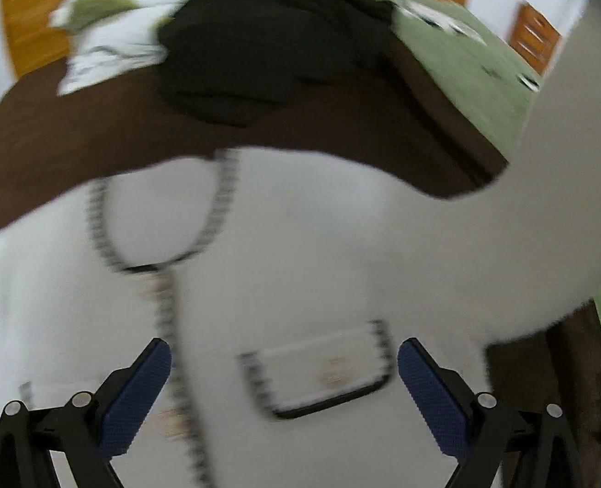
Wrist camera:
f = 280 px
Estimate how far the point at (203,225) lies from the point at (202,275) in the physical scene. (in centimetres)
4.8 centimetres.
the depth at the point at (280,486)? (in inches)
5.4 inches.
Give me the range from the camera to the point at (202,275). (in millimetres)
208 millimetres.
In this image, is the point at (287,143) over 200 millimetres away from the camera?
Yes.
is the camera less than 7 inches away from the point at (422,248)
No.
